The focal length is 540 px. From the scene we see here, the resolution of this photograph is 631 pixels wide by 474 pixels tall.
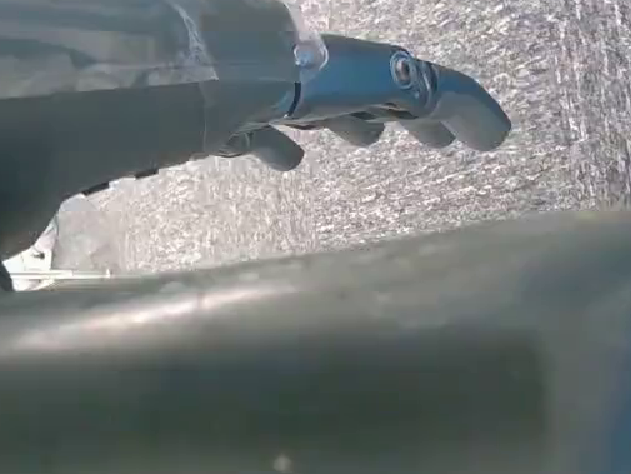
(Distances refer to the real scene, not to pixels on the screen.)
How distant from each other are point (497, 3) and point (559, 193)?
0.862 feet

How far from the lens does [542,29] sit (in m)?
0.601

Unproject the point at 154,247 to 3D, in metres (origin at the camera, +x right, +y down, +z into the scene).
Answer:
(-0.398, 0.026, 1.396)

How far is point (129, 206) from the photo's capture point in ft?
5.118

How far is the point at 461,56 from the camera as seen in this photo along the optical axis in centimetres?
69.1

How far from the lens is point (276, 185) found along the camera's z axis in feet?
3.310

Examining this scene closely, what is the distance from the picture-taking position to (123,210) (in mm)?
1590

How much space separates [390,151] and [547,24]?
27.4 cm

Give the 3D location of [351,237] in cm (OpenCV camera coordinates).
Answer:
(5.9, 0.0, 83.3)

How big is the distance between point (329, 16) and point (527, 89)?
0.430 metres

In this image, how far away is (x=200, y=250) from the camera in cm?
120.8

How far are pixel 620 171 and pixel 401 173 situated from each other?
310 mm

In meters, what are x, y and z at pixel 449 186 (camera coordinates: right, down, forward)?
(0.176, -0.065, 0.690)

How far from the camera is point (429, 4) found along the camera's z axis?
0.744 m

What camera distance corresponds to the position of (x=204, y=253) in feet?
3.915

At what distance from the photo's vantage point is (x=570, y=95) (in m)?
0.566

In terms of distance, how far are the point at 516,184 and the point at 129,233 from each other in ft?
3.908
